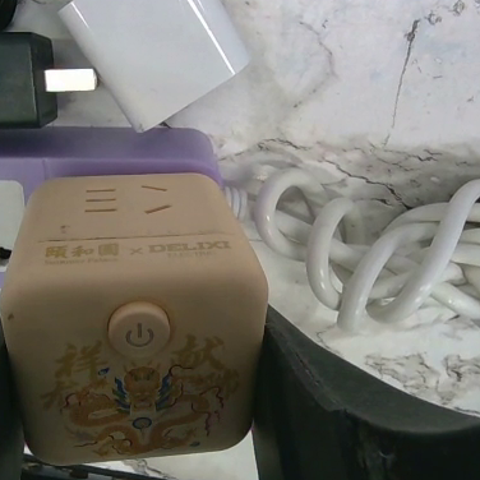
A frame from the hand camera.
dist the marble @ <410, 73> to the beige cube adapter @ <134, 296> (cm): 14.0
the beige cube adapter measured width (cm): 5.5
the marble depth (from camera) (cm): 17.7
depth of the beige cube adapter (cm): 10.2
